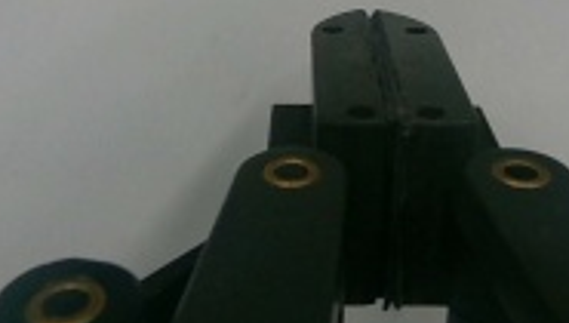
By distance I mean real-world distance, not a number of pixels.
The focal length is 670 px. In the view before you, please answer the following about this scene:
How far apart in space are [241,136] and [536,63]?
0.063 metres

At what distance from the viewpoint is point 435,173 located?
3.05 inches

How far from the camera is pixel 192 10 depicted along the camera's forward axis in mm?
144

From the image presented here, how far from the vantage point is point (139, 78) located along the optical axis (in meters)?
0.138

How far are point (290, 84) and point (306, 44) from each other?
0.033 feet

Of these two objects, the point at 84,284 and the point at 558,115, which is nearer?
the point at 84,284

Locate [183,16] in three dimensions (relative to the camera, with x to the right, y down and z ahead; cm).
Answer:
(-2.2, -3.1, 14.4)

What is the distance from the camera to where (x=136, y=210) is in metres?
0.127

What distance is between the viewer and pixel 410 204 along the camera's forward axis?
0.079m

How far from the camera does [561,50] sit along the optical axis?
136 millimetres

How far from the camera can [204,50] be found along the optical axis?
5.52 inches

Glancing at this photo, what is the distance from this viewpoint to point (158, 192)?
0.422 feet

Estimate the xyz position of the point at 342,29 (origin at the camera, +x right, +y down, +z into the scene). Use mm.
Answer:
(9, -20, 98)

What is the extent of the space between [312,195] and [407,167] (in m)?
0.014

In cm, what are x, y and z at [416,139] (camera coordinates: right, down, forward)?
(1.5, -0.3, 7.6)

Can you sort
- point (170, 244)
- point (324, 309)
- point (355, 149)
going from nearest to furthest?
point (324, 309)
point (355, 149)
point (170, 244)

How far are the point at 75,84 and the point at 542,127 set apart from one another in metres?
0.095

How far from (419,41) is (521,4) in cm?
6.1

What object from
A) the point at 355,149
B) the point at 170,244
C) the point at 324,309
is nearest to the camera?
the point at 324,309

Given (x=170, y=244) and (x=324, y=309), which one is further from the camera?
(x=170, y=244)

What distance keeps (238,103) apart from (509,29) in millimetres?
60

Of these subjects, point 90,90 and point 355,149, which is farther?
point 90,90

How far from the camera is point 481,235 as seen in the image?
69 millimetres
